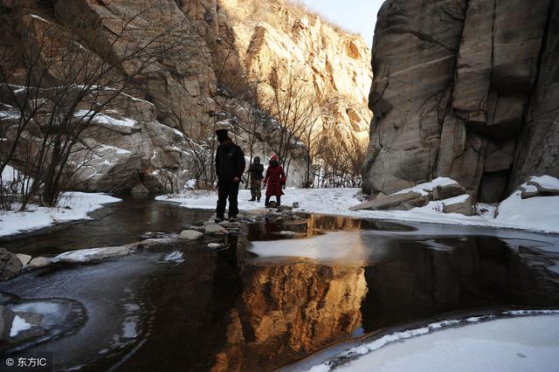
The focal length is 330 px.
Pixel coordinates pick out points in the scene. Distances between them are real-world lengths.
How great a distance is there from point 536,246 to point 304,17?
6079 centimetres

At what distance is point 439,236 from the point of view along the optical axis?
6871 millimetres

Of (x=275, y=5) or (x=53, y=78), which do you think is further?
(x=275, y=5)

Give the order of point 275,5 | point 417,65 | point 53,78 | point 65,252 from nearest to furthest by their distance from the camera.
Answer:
1. point 65,252
2. point 53,78
3. point 417,65
4. point 275,5

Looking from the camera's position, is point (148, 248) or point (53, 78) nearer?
point (148, 248)

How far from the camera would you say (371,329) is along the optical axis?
93.7 inches

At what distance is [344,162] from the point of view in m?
34.0

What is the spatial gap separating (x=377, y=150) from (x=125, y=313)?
1514cm

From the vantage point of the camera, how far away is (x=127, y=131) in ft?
82.9

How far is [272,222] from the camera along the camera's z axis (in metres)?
8.45

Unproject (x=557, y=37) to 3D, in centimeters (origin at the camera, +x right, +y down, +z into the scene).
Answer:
(978, -521, 1145)

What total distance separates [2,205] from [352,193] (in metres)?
13.9

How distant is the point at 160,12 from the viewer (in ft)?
100

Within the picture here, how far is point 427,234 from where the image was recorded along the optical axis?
7062 mm

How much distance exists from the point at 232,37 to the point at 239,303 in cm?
4726

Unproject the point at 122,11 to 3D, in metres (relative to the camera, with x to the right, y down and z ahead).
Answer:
(-14.77, -16.41, 30.66)

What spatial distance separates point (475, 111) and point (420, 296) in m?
12.3

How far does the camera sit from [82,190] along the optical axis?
854 inches

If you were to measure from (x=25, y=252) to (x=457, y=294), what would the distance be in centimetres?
545

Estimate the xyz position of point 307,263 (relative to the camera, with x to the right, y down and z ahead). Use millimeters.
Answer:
(370, 1007, 4238)

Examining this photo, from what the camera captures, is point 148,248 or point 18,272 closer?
point 18,272

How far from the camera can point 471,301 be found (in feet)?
9.79

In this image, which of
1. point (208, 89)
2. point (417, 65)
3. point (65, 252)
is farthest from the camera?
point (208, 89)
